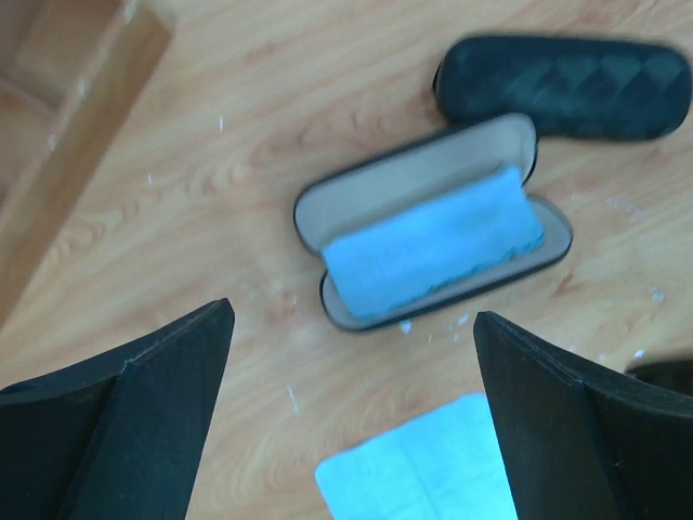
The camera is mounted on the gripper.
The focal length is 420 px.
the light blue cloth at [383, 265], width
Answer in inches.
about 2.1 in
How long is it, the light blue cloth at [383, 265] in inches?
about 5.5 in
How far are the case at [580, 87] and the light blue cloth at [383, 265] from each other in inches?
about 6.4 in
